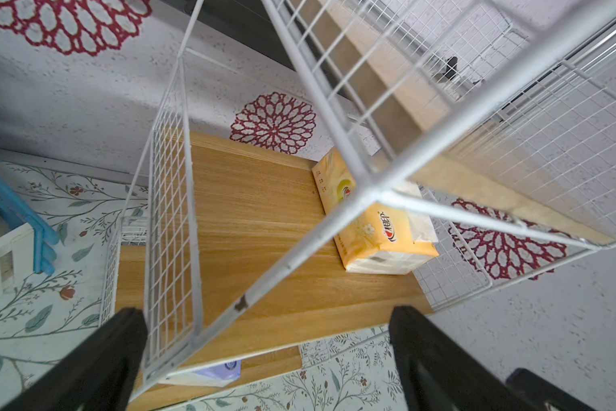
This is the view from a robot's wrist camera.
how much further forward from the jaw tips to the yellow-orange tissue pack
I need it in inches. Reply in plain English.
About 5.0 inches, forward only.
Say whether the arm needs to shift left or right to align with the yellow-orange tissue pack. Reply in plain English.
Right, as far as I can tell.
